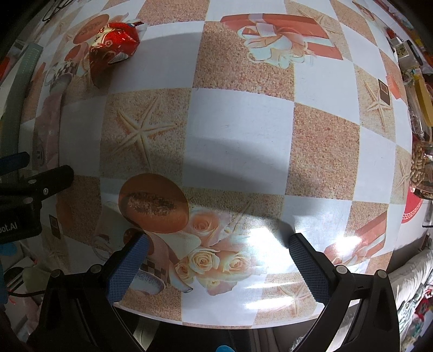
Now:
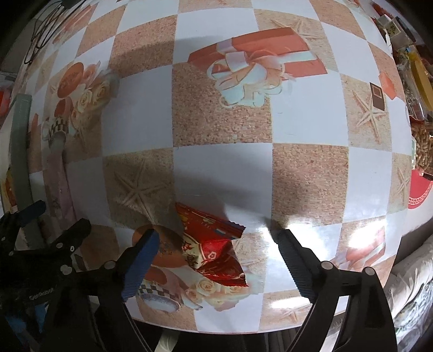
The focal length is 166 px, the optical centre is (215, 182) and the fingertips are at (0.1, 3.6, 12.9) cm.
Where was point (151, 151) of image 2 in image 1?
[167, 89]
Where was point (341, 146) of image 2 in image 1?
[354, 123]
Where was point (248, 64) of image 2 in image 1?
[276, 34]
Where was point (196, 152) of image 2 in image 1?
[217, 96]
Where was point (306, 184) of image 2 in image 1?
[323, 150]
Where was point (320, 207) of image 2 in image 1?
[334, 178]
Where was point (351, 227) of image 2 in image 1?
[359, 207]
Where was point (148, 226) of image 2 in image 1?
[144, 175]
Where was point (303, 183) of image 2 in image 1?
[320, 148]
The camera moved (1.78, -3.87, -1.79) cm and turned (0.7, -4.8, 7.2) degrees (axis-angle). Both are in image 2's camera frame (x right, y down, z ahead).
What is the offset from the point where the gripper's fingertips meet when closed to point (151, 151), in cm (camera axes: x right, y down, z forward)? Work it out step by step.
Same point in image 1: (167, 89)
Lens distortion: too large to triangulate
Estimated depth ≈ 13.1 cm
Right of the camera ≈ -5.4 cm
Down from the camera ≈ -2.6 cm
Offset = (right, down, depth) − fingertips = (-5.4, -2.6, 13.1) − (0.1, 3.6, 12.9) = (-5.5, -6.2, 0.2) cm
Would closing now pinch that exact spot? no
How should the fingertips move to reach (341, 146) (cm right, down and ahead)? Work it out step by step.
Same point in image 1: (354, 123)
Lens distortion: too large to triangulate
Estimated depth ≈ 11.6 cm
Right of the camera ≈ 11.4 cm
Down from the camera ≈ -3.2 cm
Offset = (right, down, depth) − fingertips = (11.4, -3.2, 11.6) − (0.1, 3.6, 12.9) = (11.3, -6.8, -1.3) cm
Would closing now pinch that exact spot? no
